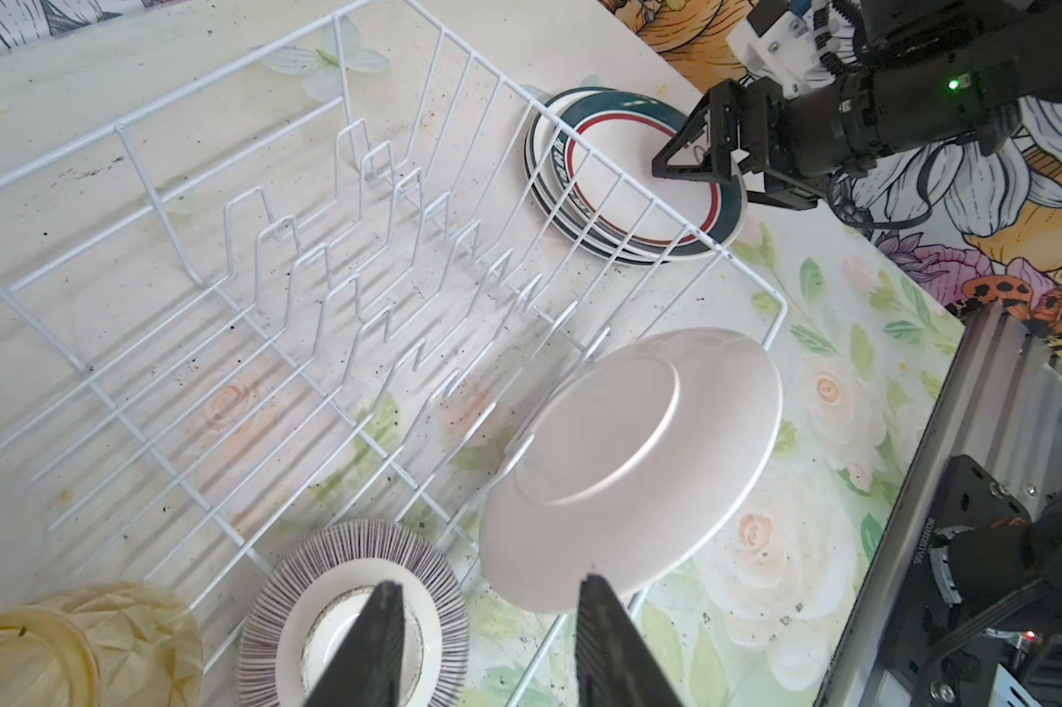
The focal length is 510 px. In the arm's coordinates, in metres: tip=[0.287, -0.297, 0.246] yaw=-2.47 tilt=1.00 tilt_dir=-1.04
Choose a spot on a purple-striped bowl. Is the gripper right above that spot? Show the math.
Purple-striped bowl: at (274, 631)
Spot straight below the gripper: (397, 628)
Offset right in the picture: about -0.058 m
Offset up in the picture: about -0.001 m
Picture right, in the arm's axes = (cos(yaw), sin(yaw)) = (cos(-2.47), sin(-2.47)) = (-0.783, -0.622)
Picture up, in the arm's axes = (-sin(yaw), cos(yaw)) = (0.622, -0.783)
Move = offset right * picture right + offset up * picture up = -0.058 * (-0.783, -0.622) + (-0.001) * (0.622, -0.783) = (0.045, 0.037) m
Target = tip + move = (0.287, -0.297) + (0.045, 0.037) = (0.332, -0.260) m
Distance to move = sqrt(0.045^2 + 0.037^2) = 0.058 m
Lined up (within 0.02 m)? 0.058 >= 0.02, so no
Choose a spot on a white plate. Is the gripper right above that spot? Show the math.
White plate: at (630, 471)
Spot straight below the gripper: (397, 628)
Offset right in the picture: about 0.087 m
Offset up in the picture: about 0.055 m
Picture right, in the arm's axes = (cos(yaw), sin(yaw)) = (cos(-2.47), sin(-2.47)) = (-0.783, -0.622)
Picture up, in the arm's axes = (-sin(yaw), cos(yaw)) = (0.622, -0.783)
Move = offset right * picture right + offset up * picture up = 0.087 * (-0.783, -0.622) + 0.055 * (0.622, -0.783) = (-0.034, -0.097) m
Target = tip + move = (0.287, -0.297) + (-0.034, -0.097) = (0.253, -0.394) m
Distance to move = sqrt((-0.034)^2 + (-0.097)^2) = 0.103 m
Lined up (within 0.02 m)? 0.103 >= 0.02, so no
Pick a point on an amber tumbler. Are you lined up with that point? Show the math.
Amber tumbler: at (17, 686)
Spot straight below the gripper: (397, 628)
Offset right in the picture: about -0.126 m
Offset up in the picture: about -0.015 m
Picture right, in the arm's axes = (cos(yaw), sin(yaw)) = (cos(-2.47), sin(-2.47)) = (-0.783, -0.622)
Picture up, in the arm's axes = (-sin(yaw), cos(yaw)) = (0.622, -0.783)
Move = offset right * picture right + offset up * picture up = -0.126 * (-0.783, -0.622) + (-0.015) * (0.622, -0.783) = (0.089, 0.090) m
Target = tip + move = (0.287, -0.297) + (0.089, 0.090) = (0.376, -0.207) m
Distance to move = sqrt(0.089^2 + 0.090^2) = 0.127 m
Lined up (within 0.02 m)? 0.127 >= 0.02, so no
